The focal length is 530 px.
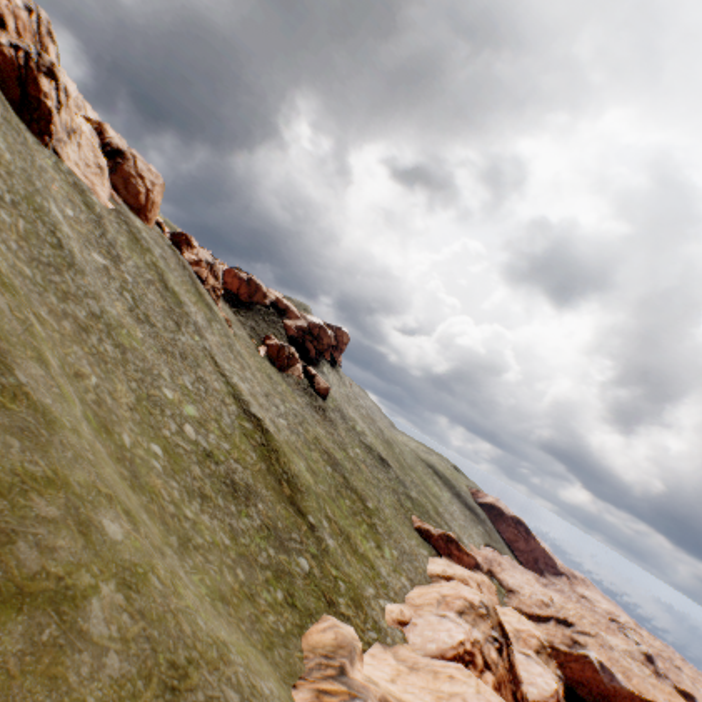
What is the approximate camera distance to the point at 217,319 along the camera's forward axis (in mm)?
61956

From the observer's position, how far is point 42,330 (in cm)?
2515

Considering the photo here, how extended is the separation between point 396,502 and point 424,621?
29385mm

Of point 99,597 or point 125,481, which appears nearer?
point 99,597

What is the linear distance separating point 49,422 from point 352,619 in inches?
1176

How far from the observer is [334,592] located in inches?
1580

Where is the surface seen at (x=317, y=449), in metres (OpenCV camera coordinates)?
(-4.30, 12.29, 65.31)

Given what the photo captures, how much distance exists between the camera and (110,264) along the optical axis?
4346 centimetres

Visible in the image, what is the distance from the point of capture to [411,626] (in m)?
46.9

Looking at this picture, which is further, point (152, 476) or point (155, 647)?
point (152, 476)

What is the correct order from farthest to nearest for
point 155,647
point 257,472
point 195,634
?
1. point 257,472
2. point 195,634
3. point 155,647

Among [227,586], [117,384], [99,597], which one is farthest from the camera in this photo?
[117,384]

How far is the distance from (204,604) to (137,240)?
40.7 meters

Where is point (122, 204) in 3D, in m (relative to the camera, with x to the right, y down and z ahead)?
(-24.74, -15.66, 57.30)

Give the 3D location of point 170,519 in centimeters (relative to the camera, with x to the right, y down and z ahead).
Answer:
(-968, 903, 2772)

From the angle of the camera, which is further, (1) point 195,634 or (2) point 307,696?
(2) point 307,696

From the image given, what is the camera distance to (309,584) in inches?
1499

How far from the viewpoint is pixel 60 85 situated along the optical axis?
160ft

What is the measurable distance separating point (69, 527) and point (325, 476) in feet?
153

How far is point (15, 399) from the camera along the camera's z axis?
56.1 ft

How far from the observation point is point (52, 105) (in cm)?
4721

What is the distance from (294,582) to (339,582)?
6.52m

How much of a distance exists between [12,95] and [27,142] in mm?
6983
